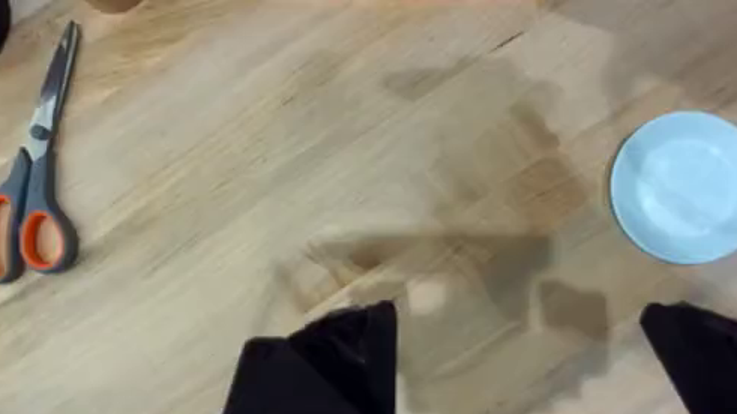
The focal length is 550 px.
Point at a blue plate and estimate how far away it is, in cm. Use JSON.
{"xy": [689, 189], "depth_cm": 41.1}
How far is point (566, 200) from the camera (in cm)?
41.8
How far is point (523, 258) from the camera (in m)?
0.417
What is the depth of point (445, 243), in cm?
41.9
